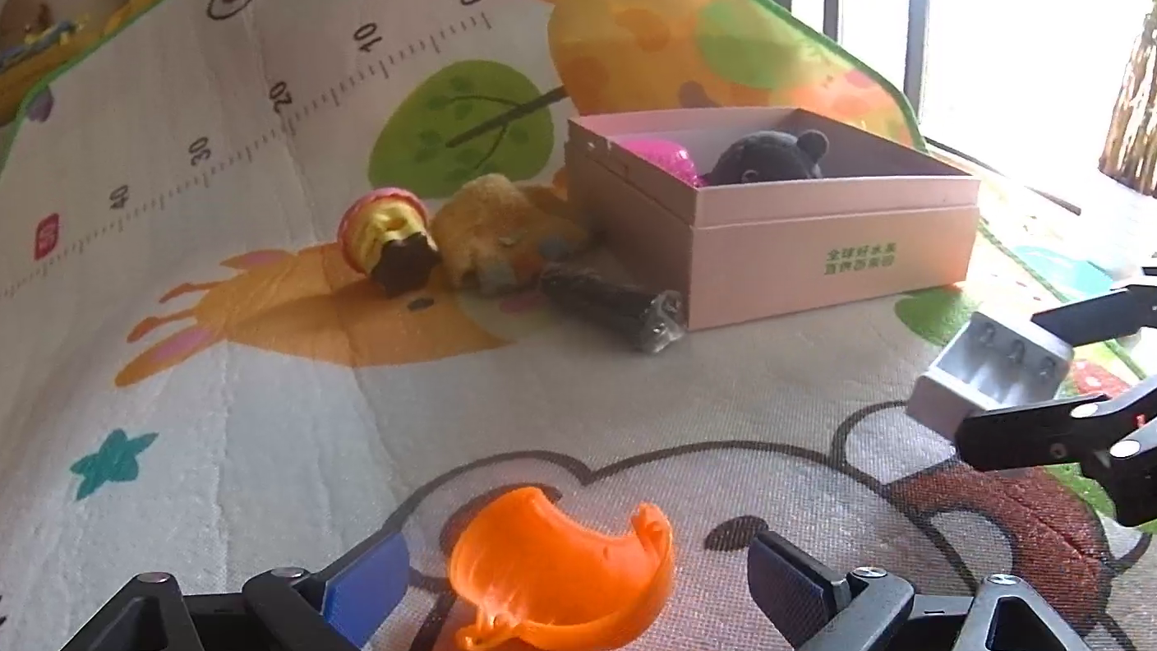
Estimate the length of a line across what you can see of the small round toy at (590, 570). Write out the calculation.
True span ~ 4.9 cm
Edge pixels: (449, 569), (672, 571)
Apparent span = sqrt((672 - 449)**2 + (571 - 569)**2) = 223 px
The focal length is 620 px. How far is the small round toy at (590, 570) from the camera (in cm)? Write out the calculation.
Distance = focal length * true span / apparent span = 620 * 4.9 / 223 = 13.6 cm
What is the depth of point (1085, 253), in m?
1.340
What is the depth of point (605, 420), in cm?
23.4
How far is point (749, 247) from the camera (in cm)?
26.4
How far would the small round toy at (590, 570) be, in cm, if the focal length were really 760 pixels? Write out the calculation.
Distance = focal length * true span / apparent span = 760 * 4.9 / 223 = 16.7 cm
